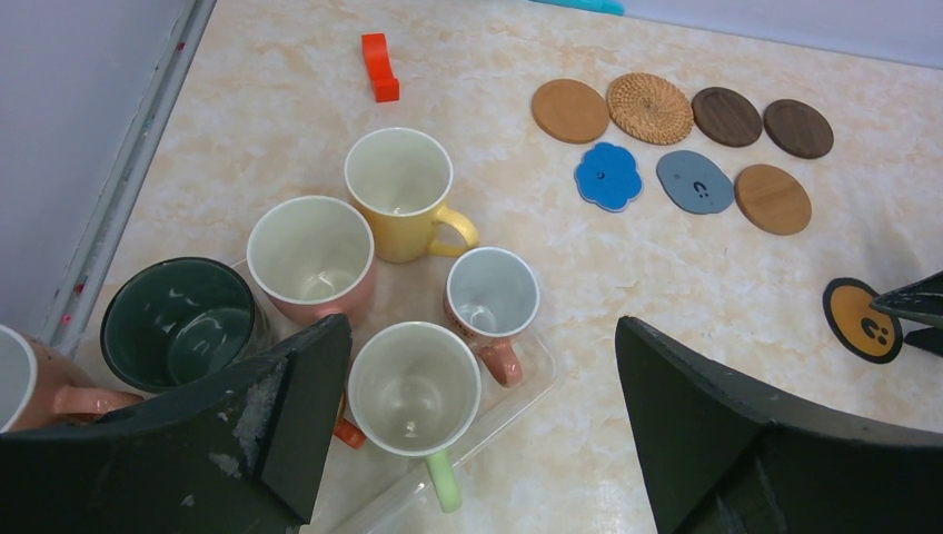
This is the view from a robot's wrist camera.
Q1. Which half of the frame is the better place to drop a tool that must not touch the green cup @ (185, 325), left or right?
A1. right

Q2. Is the green cup @ (185, 325)'s pixel x-coordinate greater than half the image width?
A2. no

Q3. To get the pinkish cup @ (309, 250) out of the picture by the longest sideways route, do I slide it left or right?
A3. right

Q4. To line up the gripper with the pinkish cup @ (309, 250), which way, left or right, should the gripper be moved in the camera's view?
A4. left

